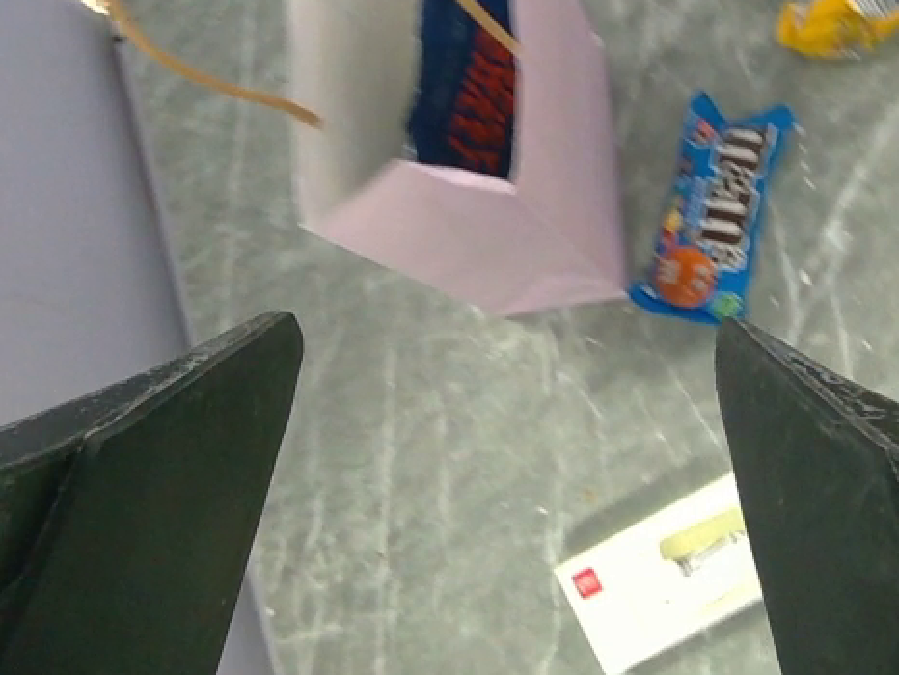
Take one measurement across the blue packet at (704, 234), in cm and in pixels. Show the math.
Physical span: about 11.1 cm
Edge pixels: (682, 317), (735, 120)
Span in pixels = sqrt((735 - 682)^2 + (317 - 120)^2) = 204 px
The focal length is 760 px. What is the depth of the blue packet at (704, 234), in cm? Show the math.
Distance = focal length * physical span / span in pixels = 760 * 11.1 / 204 = 41.4 cm
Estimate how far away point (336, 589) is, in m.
0.441
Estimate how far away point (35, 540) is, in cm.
7.2
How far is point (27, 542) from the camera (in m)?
0.071
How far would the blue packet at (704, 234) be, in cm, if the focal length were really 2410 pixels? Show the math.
Distance = focal length * physical span / span in pixels = 2410 * 11.1 / 204 = 131.1 cm
